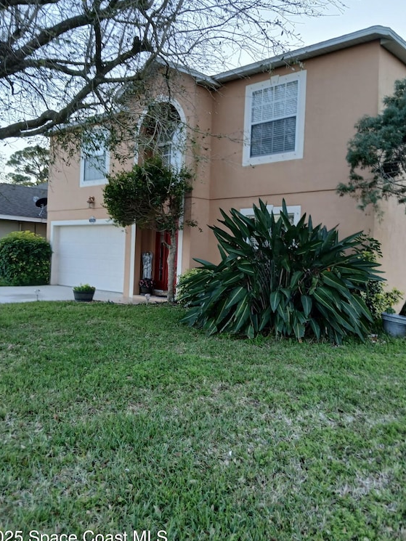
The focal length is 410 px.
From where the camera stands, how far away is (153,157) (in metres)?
8.17

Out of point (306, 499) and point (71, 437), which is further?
point (71, 437)

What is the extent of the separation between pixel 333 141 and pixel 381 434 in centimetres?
715

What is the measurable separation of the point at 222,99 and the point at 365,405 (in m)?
9.20

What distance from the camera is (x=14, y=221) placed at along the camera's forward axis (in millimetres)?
19266

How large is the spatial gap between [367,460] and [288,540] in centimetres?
113

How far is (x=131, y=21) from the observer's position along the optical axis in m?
6.33

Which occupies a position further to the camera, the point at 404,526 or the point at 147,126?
the point at 147,126

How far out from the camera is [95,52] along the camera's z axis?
20.6ft

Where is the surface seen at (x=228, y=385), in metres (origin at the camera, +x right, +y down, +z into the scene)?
(0.29, 1.29, 4.70)

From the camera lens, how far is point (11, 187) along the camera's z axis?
20235 mm

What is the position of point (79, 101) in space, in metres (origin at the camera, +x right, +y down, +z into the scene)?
(-1.96, -2.69, 6.48)

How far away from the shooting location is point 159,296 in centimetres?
1266

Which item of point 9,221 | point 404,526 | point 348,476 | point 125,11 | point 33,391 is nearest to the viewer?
point 404,526

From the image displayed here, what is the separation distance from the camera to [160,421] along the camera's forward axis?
12.1 ft

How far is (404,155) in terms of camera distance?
7.28 metres

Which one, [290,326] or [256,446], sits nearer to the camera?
[256,446]

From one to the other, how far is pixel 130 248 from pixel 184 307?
3695 millimetres

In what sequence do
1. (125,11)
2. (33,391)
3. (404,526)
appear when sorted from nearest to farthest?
(404,526)
(33,391)
(125,11)

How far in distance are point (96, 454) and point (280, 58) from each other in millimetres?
7952

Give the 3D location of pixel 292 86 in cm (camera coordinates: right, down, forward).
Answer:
(213, -439, 974)

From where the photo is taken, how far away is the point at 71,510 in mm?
2512

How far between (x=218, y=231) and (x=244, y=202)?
321cm
